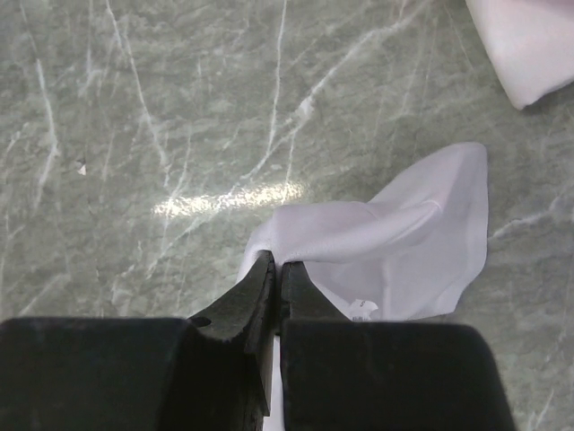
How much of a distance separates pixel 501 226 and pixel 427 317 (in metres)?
0.088

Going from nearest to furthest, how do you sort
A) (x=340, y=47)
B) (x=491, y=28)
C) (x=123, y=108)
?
1. (x=491, y=28)
2. (x=340, y=47)
3. (x=123, y=108)

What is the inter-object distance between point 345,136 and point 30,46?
1.122 feet

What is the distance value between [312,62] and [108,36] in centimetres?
20.6

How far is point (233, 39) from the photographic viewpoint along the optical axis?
0.309 meters

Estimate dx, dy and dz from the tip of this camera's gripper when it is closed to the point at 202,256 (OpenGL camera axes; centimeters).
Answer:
(-7.8, -2.0, -17.2)

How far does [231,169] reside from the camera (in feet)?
1.024

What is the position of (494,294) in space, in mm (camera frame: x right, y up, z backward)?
(152, -60, -264)

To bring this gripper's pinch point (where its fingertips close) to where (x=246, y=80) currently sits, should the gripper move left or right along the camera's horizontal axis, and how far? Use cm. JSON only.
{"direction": "left", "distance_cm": 3.6}

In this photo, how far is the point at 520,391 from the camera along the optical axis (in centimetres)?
26.2

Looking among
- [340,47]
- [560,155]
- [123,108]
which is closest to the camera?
[560,155]

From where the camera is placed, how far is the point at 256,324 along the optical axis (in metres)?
0.073

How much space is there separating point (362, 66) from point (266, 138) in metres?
0.098

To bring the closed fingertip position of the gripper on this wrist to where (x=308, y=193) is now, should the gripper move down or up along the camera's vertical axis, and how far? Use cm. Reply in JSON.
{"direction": "up", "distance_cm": 3.6}

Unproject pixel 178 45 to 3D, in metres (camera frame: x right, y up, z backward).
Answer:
(-0.107, 0.155, -0.322)

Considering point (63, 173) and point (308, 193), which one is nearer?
point (308, 193)

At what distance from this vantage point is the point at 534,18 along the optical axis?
0.686ft

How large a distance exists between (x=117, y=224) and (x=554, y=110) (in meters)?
0.380

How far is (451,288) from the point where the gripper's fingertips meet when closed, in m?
0.170

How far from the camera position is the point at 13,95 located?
369mm

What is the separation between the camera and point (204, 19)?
315 mm

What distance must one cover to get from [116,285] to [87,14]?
0.269 meters

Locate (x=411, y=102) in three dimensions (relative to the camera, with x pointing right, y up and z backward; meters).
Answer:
(0.092, 0.087, -0.275)

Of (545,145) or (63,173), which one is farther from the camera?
(63,173)

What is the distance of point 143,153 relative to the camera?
0.333 meters

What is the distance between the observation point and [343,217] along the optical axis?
6.96 inches

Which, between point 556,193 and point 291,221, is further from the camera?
point 556,193
